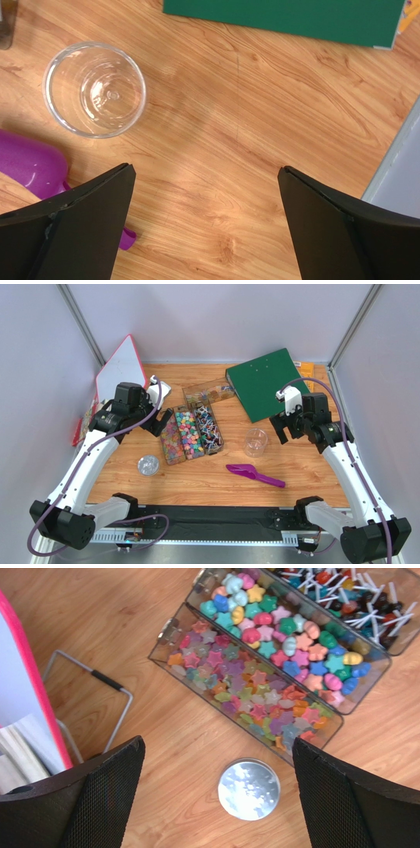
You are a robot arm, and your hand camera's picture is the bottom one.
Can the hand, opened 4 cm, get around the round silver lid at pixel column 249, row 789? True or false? false
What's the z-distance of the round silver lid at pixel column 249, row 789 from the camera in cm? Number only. 35.2
